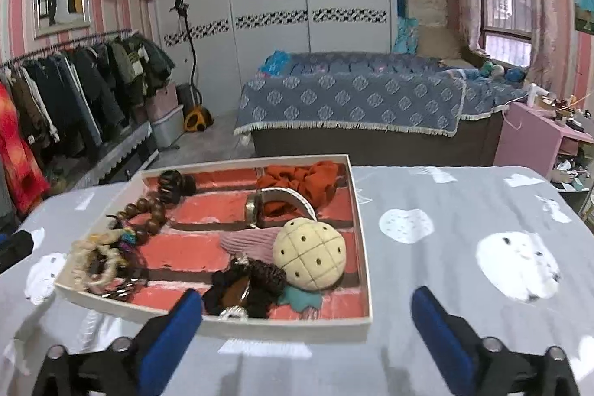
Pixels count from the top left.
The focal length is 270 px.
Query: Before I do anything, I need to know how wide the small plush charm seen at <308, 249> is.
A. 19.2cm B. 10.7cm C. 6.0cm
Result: C
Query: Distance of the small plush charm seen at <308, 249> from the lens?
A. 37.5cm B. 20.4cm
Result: B
